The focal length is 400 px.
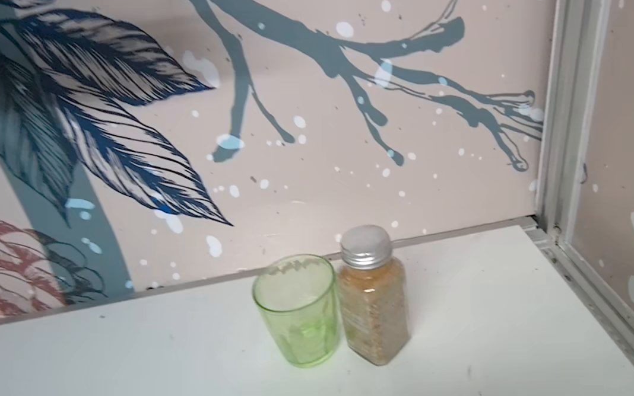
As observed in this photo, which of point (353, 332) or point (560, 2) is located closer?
point (353, 332)

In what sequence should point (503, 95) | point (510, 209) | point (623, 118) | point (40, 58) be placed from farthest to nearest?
point (510, 209), point (503, 95), point (40, 58), point (623, 118)

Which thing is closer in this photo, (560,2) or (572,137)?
(560,2)

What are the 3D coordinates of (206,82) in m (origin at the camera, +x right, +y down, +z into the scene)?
(-0.125, -0.126, 0.503)

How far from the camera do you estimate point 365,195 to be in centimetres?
56.3

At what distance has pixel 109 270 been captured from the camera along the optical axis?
22.38 inches

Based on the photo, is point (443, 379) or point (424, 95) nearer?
point (443, 379)

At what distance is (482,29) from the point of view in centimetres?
48.5

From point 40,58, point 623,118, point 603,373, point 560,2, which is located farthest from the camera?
point 40,58

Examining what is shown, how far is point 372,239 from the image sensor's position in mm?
340

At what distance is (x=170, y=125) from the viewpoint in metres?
0.52

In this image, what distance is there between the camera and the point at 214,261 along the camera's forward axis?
0.58m

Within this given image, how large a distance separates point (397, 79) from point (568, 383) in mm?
370

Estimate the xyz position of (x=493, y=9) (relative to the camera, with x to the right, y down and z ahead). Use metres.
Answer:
(0.218, -0.216, 0.475)

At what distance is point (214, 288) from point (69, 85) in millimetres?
264

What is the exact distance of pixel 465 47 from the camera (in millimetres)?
494

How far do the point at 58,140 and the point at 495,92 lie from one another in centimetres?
54.1

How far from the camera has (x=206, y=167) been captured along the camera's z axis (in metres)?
0.54

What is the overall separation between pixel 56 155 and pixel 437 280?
1.526ft

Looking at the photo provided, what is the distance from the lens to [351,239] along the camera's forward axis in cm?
34.7

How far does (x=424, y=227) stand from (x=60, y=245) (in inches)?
18.91

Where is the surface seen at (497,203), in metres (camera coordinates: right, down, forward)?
(0.273, 0.007, 0.568)

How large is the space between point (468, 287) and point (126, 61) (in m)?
0.45
